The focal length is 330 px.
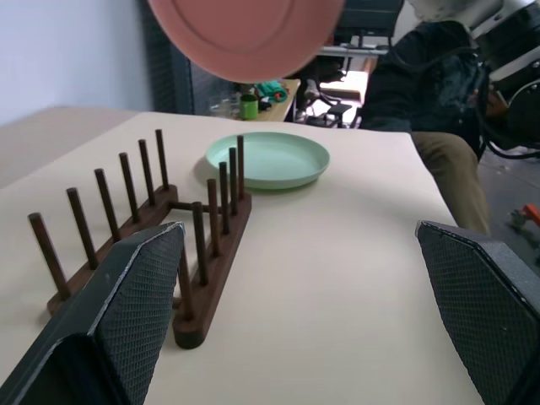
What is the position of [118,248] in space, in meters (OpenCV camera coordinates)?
(-0.035, 0.010, 0.077)

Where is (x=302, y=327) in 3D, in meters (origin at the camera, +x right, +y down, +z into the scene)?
(0.027, 0.096, 0.264)

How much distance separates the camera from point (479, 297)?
73 mm

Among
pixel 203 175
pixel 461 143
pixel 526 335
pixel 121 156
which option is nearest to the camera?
pixel 526 335

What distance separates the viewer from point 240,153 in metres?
0.352

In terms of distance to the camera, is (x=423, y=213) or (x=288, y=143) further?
(x=288, y=143)

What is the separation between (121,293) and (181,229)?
0.040 meters

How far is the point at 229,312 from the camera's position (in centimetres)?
27.5

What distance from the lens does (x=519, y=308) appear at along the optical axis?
0.063 meters

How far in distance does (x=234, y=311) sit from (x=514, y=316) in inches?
9.27

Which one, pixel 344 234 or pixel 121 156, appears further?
pixel 344 234

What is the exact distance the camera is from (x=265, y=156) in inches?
22.24

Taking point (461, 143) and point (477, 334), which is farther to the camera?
point (461, 143)

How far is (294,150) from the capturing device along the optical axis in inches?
23.13

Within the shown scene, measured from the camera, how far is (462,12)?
0.324 m

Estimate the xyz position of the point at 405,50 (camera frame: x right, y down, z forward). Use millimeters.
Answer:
(386, -446, 930)

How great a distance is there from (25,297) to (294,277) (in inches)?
9.16

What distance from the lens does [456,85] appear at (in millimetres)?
919

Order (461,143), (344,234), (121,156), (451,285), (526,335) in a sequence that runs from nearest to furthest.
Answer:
(526,335), (451,285), (121,156), (344,234), (461,143)

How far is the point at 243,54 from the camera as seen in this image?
0.312 m

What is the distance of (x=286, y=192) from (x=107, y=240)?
0.228 m

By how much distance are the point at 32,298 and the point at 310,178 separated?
0.340 m
